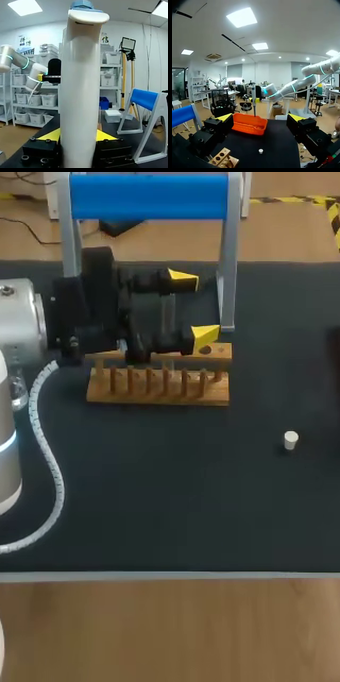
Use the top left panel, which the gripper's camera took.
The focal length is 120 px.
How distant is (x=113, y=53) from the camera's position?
2.116 m

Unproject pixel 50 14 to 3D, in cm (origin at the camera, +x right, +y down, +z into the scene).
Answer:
(-77.5, -165.0, 235.6)

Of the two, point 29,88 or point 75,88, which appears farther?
point 29,88

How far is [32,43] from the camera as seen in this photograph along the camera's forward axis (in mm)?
2750

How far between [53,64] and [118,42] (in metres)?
2.514

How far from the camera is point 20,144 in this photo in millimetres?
1558

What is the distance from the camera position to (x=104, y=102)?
2.101 meters

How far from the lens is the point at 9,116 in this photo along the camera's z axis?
2.452 meters

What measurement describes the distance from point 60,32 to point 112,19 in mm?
1361

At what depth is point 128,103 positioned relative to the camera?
612 millimetres

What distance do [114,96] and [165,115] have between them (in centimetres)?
239.9

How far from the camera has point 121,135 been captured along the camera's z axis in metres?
0.602

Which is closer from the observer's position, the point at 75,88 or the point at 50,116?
the point at 75,88

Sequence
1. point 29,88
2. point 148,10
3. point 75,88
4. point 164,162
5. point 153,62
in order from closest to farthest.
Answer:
point 75,88, point 164,162, point 29,88, point 148,10, point 153,62

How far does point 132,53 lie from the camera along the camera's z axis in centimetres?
209.0

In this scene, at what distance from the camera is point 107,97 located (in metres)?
2.698

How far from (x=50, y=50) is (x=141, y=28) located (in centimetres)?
237.5

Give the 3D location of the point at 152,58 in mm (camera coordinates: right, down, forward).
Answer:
(1776, -670, 2607)

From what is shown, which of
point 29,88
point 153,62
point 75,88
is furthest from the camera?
point 153,62

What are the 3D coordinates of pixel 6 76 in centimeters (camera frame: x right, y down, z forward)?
(-192.0, -19.8, 245.6)

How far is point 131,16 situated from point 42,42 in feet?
7.615

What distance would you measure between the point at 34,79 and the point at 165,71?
3.181 meters

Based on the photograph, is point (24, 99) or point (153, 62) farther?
point (153, 62)
